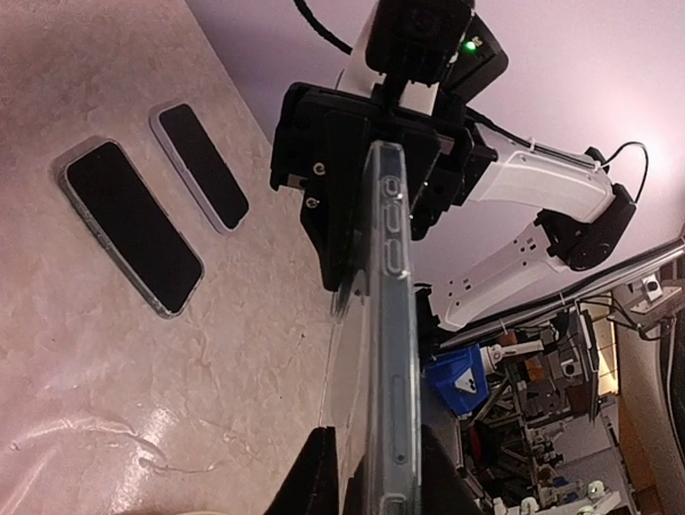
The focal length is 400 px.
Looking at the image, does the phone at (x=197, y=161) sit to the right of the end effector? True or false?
False.
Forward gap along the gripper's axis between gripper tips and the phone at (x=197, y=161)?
33.2 centimeters.
